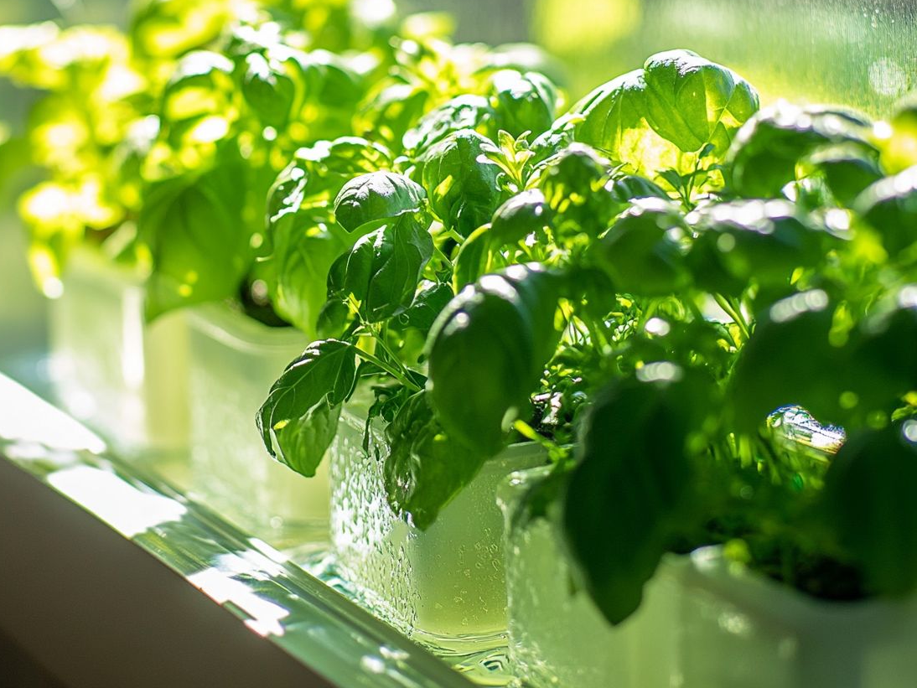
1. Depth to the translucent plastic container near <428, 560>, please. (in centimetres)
Roughly 71.6 centimetres.
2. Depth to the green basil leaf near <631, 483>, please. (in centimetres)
Roughly 56.5 centimetres.
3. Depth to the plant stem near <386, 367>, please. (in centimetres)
Roughly 69.6 centimetres.
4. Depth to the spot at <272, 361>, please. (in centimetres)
Roughly 86.3 centimetres.
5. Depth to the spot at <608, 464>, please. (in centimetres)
Roughly 56.8 centimetres.
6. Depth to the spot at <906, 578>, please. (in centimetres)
Roughly 54.3 centimetres.
